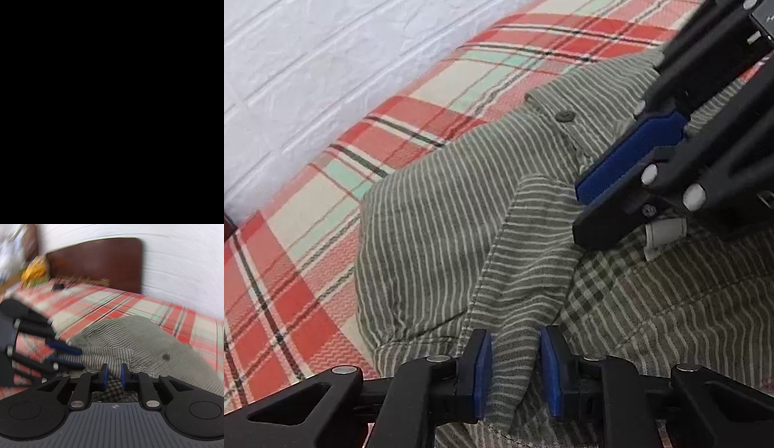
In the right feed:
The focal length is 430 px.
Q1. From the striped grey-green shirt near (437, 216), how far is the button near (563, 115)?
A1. ~8.8 centimetres.

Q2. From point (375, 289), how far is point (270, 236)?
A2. ~24.6 centimetres.

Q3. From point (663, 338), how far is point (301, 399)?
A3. ~12.1 centimetres.

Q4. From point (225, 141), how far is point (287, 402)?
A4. ~47.2 centimetres.

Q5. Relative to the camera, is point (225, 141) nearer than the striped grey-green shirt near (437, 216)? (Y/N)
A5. N.

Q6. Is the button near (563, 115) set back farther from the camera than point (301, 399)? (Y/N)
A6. Y.

